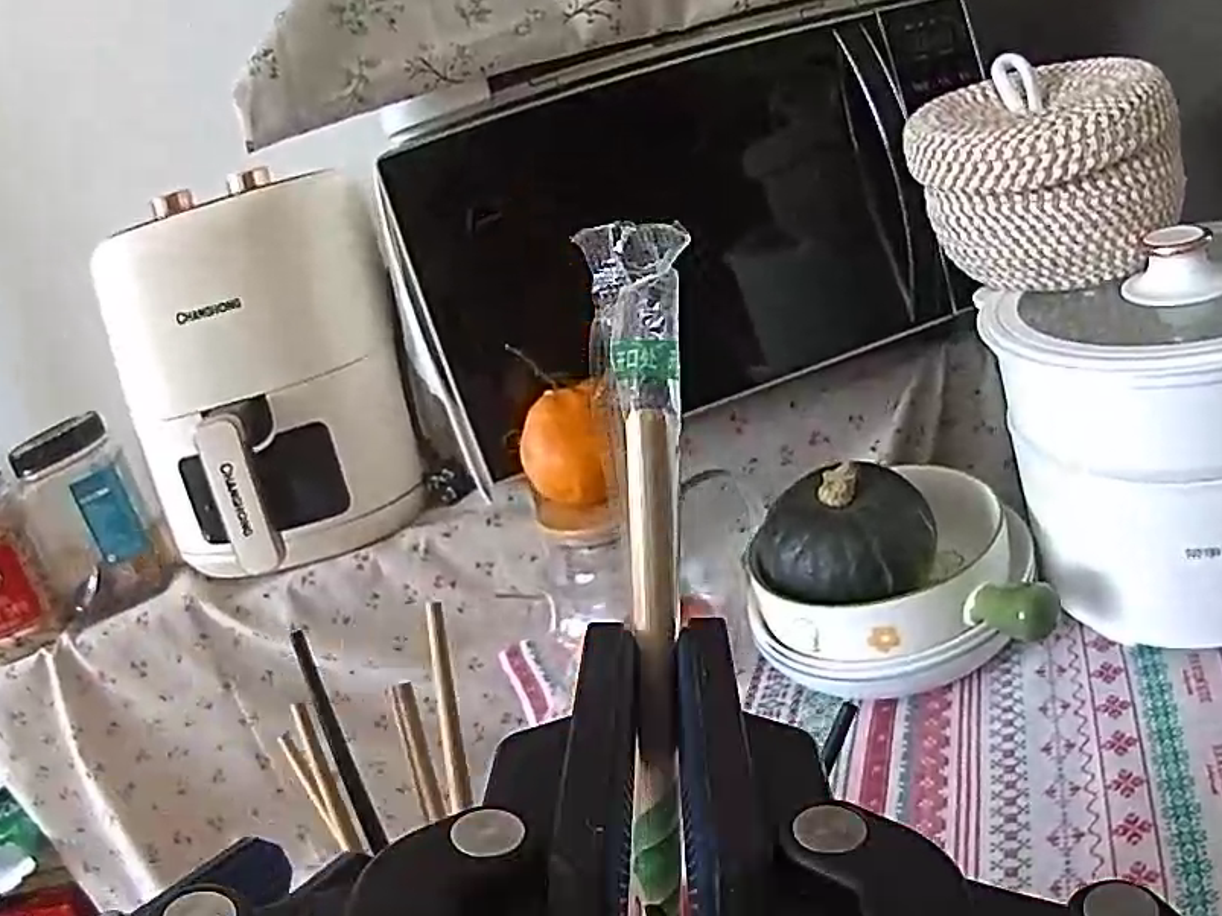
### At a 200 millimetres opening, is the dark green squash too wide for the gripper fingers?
no

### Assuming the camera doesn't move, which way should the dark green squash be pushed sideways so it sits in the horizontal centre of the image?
left

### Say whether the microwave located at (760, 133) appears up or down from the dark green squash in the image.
up

